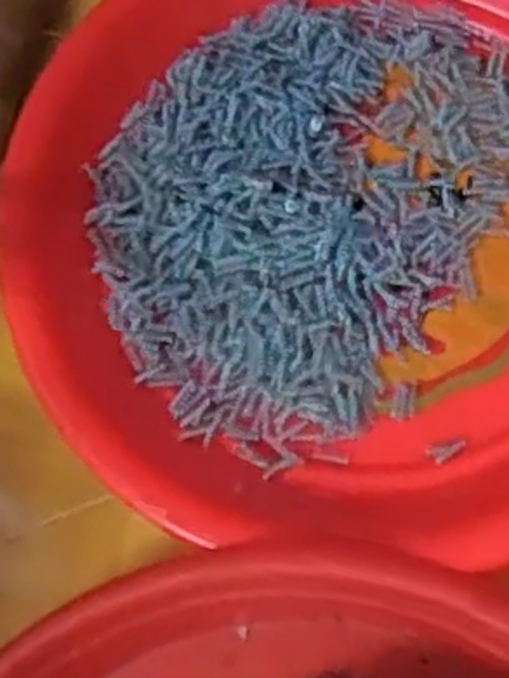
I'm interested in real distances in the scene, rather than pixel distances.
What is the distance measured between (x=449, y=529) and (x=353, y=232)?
0.322 ft

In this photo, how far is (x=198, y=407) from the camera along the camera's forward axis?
0.33 m

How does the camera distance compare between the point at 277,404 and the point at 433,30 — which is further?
the point at 433,30

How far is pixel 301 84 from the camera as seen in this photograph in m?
0.35

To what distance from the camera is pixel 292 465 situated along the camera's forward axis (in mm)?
316

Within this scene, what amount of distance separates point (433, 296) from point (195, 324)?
0.08 metres

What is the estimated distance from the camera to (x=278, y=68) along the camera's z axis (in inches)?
13.91

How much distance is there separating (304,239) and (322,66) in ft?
0.22

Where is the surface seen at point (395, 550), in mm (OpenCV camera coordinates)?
(39, 57, 287)

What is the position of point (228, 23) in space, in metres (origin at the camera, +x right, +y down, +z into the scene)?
(-0.010, -0.114, 0.365)

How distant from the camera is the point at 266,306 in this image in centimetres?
32.5

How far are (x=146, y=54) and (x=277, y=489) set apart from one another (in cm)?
16.2

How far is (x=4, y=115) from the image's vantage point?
1.179 ft

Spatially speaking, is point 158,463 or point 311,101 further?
point 311,101

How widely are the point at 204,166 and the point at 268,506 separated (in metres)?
0.12

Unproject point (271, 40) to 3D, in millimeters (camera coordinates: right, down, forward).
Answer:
(6, -106, 359)

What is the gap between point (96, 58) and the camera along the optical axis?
35.8cm

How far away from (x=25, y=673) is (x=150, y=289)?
116 millimetres

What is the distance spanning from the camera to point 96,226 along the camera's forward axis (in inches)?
13.54

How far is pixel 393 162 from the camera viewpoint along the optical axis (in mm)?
342

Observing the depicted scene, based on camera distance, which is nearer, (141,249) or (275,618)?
(275,618)
